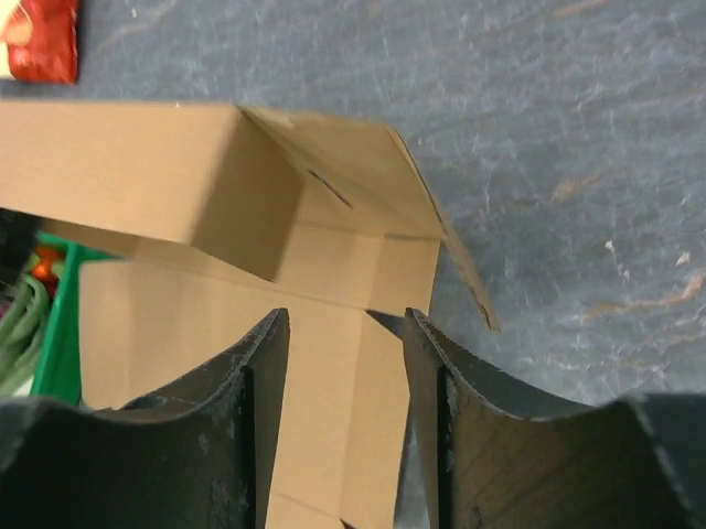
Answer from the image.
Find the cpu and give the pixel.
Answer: cpu not found
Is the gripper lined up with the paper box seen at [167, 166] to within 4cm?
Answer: no
